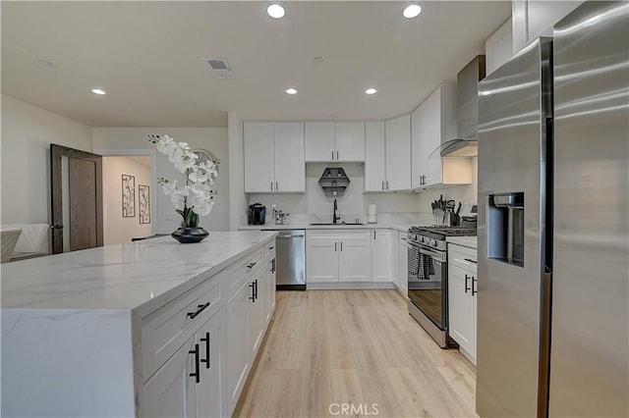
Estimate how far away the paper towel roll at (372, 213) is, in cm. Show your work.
Edges: (372, 203), (372, 223)
Real size ≈ 32.2 cm
Size in pixels = 223 − 203 = 20 px
Focal length ≈ 290 px
Depth = focal length × real size / size in pixels = 290 × 32.2 / 20 = 466.9 cm
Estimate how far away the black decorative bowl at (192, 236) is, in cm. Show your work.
Edges: (171, 235), (209, 235)
Real size ≈ 25.5 cm
Size in pixels = 209 − 171 = 38 px
Depth = focal length × real size / size in pixels = 290 × 25.5 / 38 = 194.6 cm
